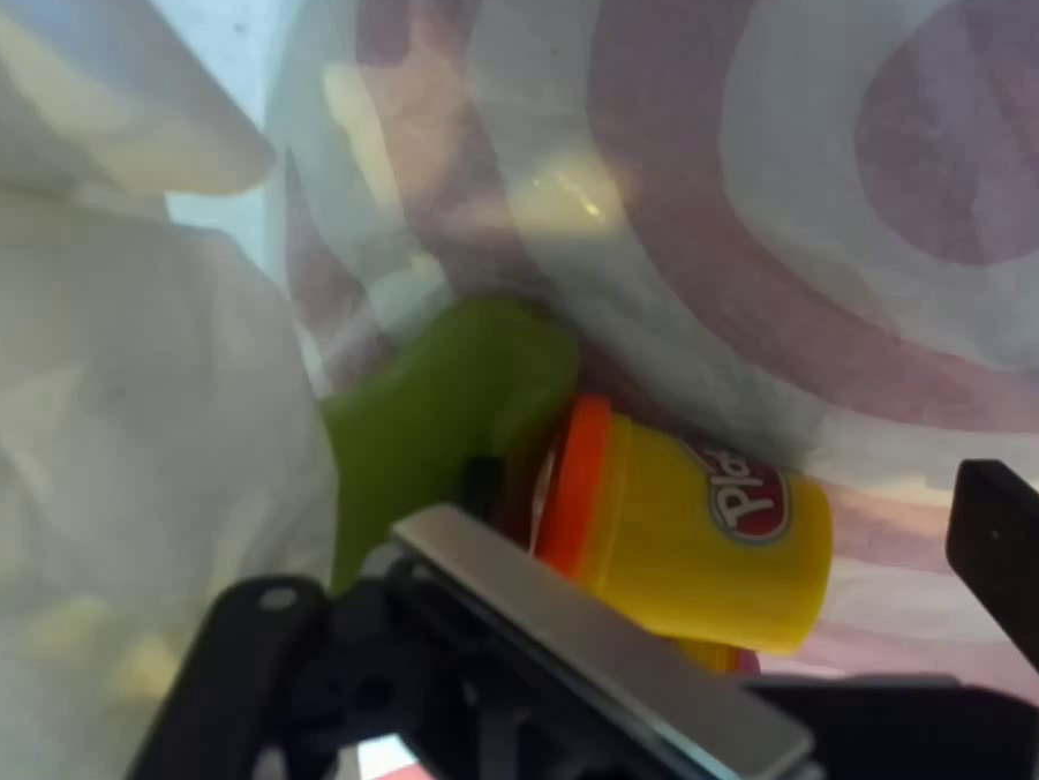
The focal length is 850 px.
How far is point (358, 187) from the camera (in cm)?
17.6
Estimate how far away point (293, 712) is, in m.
0.083
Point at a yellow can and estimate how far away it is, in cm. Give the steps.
Location: (684, 530)
Edges: (549, 484), (823, 592)
Apparent span = √((823 - 549)² + (592 - 484)²) = 295 px
True span ≈ 5.9 cm
Depth = focal length · true span / apparent span = 850 · 5.9 / 295 = 17.0 cm
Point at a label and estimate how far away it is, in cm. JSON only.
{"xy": [745, 481], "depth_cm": 17.6}
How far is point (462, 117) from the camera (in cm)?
15.9
